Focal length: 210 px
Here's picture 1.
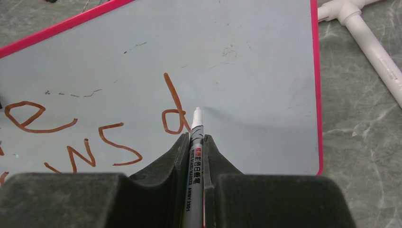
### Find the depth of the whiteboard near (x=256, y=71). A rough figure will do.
approximately 8 inches

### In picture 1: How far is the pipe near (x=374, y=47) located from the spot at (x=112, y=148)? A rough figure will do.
approximately 17 inches

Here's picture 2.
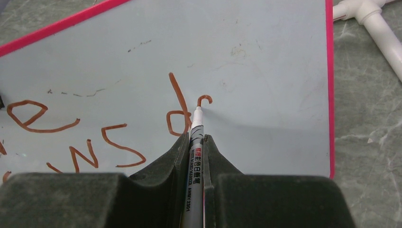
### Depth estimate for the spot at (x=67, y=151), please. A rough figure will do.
approximately 7 inches

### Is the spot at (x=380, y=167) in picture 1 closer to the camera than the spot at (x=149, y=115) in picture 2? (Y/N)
N

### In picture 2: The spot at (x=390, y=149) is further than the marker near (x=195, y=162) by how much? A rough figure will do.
approximately 8 inches

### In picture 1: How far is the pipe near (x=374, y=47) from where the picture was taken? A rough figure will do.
approximately 14 inches

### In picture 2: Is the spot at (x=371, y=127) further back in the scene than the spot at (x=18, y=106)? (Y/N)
Y

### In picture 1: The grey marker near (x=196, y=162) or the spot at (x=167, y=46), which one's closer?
the grey marker near (x=196, y=162)

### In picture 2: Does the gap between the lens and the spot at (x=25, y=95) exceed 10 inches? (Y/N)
N

